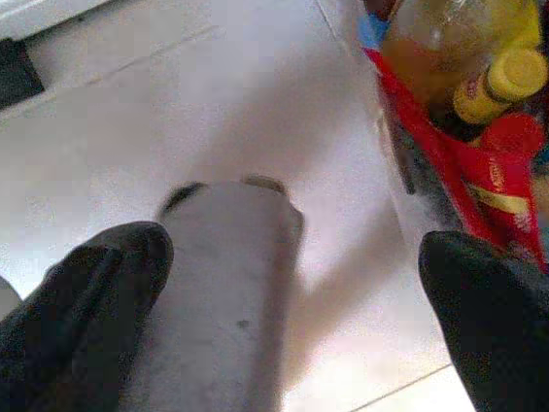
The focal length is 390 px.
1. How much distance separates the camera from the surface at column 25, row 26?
53.8 cm
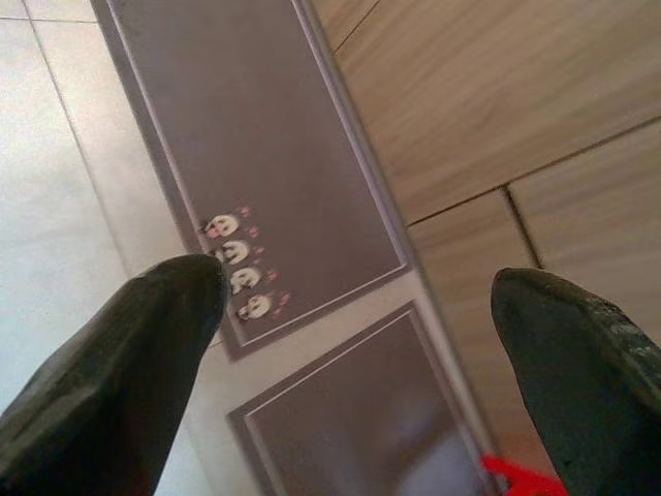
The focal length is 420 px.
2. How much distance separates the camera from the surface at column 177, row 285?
7.6 cm
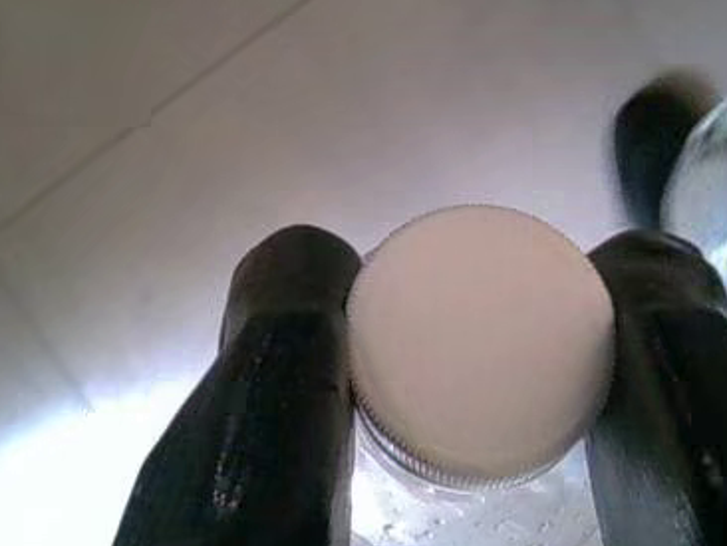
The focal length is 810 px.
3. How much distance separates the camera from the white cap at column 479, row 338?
8.1 cm
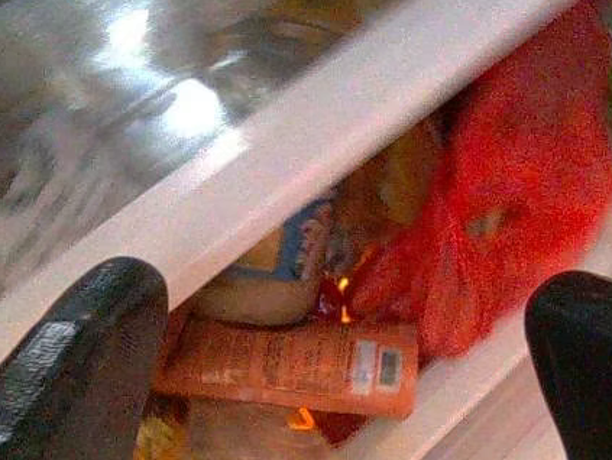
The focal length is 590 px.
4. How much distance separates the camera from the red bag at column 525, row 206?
26.8 cm
